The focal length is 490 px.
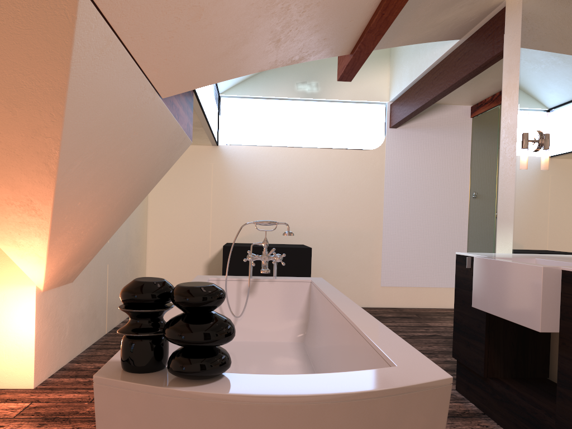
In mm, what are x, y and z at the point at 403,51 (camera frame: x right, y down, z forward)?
(1318, -2064, 5576)

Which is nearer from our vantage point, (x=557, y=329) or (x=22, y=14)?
(x=22, y=14)

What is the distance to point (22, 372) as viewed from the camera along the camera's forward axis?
9.42 ft

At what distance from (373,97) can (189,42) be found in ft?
14.9

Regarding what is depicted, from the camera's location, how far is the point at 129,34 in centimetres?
156

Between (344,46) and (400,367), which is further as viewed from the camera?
(344,46)

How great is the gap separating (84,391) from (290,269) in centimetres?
240

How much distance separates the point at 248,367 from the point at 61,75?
1.56 metres

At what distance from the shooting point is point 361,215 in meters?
6.02

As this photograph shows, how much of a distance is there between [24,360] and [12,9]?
87.7 inches

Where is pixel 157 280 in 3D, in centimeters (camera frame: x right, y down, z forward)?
(-29, 11, 112)

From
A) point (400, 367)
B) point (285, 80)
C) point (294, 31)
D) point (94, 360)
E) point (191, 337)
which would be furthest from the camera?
point (285, 80)

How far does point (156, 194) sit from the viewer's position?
19.2 feet

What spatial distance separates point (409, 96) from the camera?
17.5 feet

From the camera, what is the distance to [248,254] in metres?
2.87

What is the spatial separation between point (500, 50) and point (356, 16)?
1.44m

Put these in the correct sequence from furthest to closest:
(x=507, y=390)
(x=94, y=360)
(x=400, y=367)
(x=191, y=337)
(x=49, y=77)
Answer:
(x=94, y=360)
(x=507, y=390)
(x=49, y=77)
(x=400, y=367)
(x=191, y=337)

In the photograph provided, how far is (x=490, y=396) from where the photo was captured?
2626 mm

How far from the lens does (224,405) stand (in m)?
0.99

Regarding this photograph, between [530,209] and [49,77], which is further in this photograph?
[530,209]

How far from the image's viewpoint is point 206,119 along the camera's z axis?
443cm

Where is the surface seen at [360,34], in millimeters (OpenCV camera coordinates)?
(419, -1131, 2800)

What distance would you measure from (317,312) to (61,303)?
174cm
